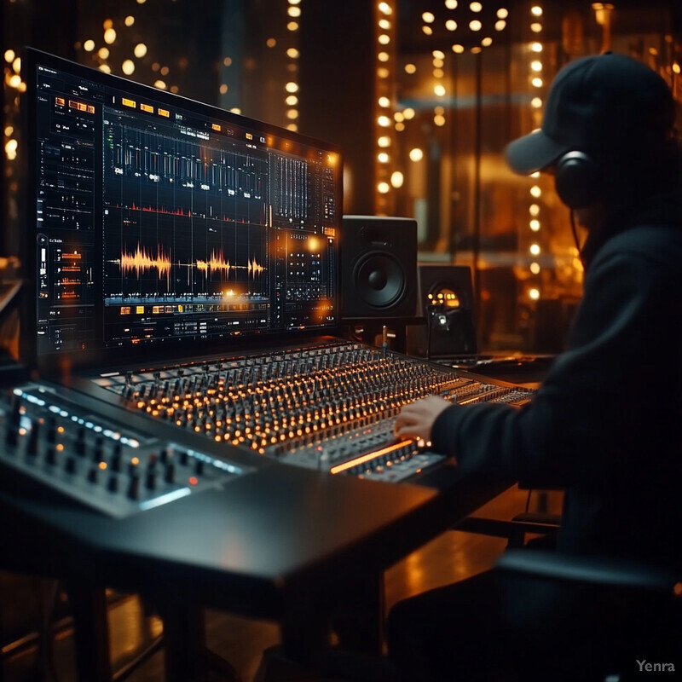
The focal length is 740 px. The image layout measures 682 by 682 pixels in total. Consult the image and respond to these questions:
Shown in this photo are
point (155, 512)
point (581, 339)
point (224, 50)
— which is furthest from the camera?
point (224, 50)

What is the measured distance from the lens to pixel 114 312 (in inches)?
49.7

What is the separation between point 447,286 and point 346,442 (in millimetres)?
1590

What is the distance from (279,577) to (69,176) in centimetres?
80

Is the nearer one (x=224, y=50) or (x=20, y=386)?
(x=20, y=386)

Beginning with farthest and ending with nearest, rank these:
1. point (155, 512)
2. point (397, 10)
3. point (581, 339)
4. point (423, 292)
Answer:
point (397, 10) → point (423, 292) → point (581, 339) → point (155, 512)

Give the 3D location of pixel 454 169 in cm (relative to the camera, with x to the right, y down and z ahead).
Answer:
(88, -133, 579)

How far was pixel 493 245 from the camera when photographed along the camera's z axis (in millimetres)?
5727

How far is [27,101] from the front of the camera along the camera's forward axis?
108 centimetres

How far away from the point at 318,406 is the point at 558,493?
289cm

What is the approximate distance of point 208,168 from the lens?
4.74 ft

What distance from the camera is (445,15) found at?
17.1ft

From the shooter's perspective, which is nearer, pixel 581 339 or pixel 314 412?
pixel 581 339

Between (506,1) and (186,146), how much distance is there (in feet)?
15.0

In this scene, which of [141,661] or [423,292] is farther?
[423,292]

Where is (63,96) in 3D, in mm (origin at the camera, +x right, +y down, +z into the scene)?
(-425, -374, 1141)

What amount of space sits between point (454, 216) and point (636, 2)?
188cm

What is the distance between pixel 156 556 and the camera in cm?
62

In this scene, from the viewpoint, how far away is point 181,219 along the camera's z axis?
1.40 metres

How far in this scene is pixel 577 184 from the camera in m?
0.97

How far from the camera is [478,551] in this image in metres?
3.03

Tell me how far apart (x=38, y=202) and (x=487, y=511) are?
8.79ft

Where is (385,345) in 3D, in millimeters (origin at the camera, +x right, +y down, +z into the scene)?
(112, 12, 1862)
